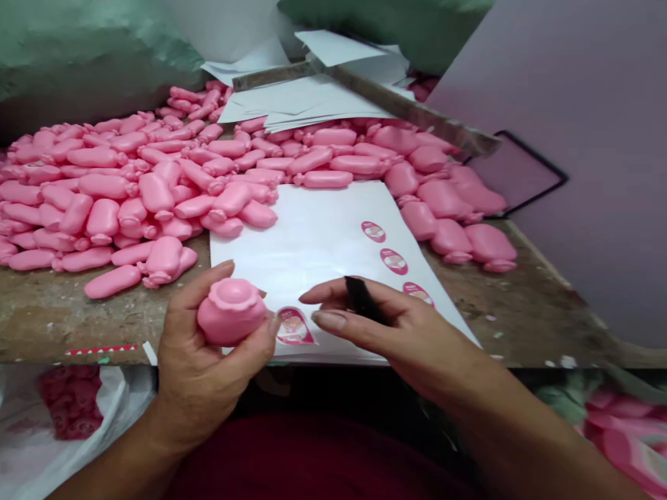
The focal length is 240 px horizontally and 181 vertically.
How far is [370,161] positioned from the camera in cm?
45.3

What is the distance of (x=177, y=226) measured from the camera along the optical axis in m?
0.28

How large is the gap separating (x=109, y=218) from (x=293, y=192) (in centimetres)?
28.9

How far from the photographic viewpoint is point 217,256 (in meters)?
0.29

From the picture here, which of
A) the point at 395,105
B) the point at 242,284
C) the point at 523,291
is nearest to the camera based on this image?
the point at 242,284

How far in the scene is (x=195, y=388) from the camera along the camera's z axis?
0.12 meters

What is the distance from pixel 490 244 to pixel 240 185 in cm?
34.0

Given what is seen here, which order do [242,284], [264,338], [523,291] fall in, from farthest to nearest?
[523,291] → [264,338] → [242,284]

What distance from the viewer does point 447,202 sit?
435 millimetres

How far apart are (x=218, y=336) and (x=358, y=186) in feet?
1.28

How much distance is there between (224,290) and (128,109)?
0.72 metres

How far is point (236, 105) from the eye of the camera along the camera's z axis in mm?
546

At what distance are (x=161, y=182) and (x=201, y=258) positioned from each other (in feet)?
0.50

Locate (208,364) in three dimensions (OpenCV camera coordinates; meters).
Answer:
(-0.068, 0.090, 0.126)

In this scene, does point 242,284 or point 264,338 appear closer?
point 242,284

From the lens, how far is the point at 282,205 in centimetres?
38.7

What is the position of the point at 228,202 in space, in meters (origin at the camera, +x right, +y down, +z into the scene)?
(-0.133, -0.088, 0.309)

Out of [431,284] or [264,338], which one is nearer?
[264,338]

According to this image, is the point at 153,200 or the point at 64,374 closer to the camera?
the point at 153,200

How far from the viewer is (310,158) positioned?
16.77 inches

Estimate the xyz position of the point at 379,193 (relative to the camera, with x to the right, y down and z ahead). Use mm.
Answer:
(63, -117, 451)

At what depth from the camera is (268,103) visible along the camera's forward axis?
54.6 cm

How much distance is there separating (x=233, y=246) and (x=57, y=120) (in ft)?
2.01
